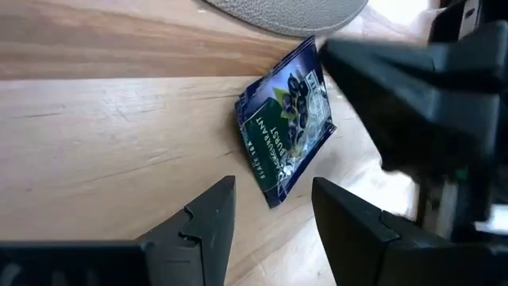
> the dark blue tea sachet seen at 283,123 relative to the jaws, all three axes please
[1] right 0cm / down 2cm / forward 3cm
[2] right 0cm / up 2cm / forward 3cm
2
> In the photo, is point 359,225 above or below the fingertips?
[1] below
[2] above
1
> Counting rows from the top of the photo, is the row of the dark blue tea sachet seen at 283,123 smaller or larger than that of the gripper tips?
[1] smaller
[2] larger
1
